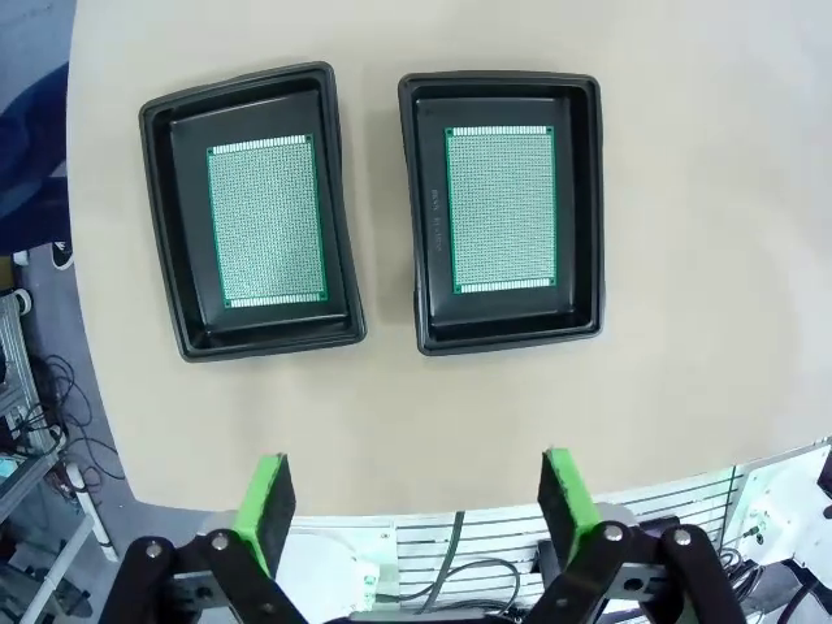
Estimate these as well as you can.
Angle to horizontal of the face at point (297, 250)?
About 1 degree

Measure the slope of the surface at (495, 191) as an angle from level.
About 0 degrees

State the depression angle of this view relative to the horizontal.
About 73 degrees

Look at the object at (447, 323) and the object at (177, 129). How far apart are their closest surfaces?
About 3.5 cm

